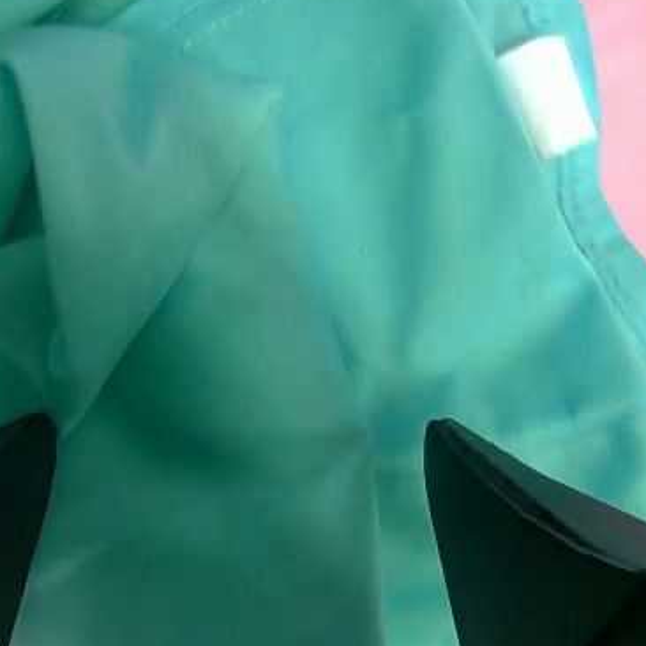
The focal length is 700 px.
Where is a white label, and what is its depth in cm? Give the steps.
Location: (540, 76)
Edge pixels: (527, 42), (573, 147)
Apparent size = sqrt((573 - 527)**2 + (147 - 42)**2) = 115 px
Physical size ~ 2.7 cm
Depth = focal length * physical size / apparent size = 700 * 2.7 / 115 = 16.4 cm
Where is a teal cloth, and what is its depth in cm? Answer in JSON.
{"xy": [200, 191], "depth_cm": 14.1}
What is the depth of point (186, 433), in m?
0.148
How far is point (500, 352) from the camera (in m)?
0.165
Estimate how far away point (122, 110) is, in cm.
13.5
